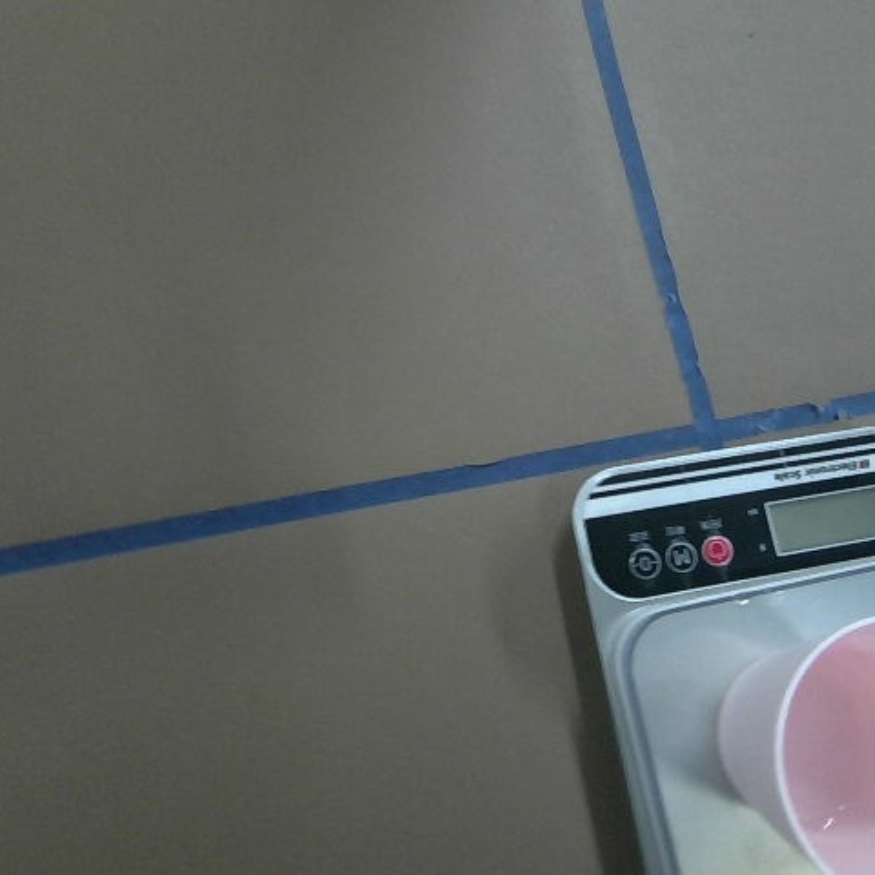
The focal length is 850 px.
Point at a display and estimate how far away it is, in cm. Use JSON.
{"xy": [855, 514], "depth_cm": 34.0}
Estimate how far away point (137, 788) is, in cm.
30.6
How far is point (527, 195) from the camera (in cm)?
37.6
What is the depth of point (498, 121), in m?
0.383
